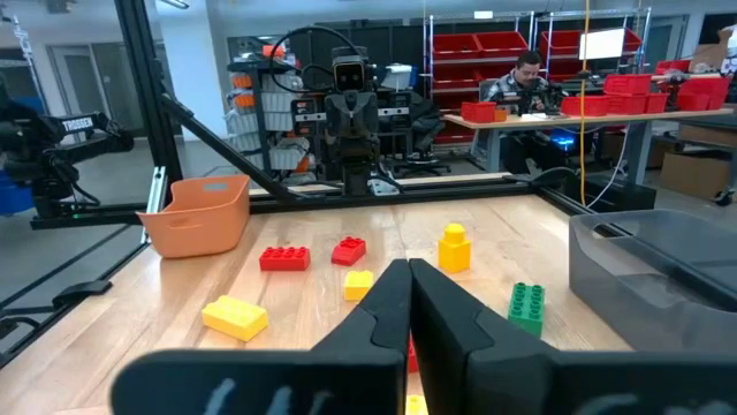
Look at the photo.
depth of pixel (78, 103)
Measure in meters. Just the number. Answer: 3.961
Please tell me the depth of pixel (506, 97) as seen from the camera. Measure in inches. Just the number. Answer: 99.4
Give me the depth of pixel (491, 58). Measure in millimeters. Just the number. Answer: 3714
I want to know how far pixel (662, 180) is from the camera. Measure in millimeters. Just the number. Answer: 3194
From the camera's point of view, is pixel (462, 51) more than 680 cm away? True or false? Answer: false
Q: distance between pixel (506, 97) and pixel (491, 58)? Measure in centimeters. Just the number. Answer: 143.5
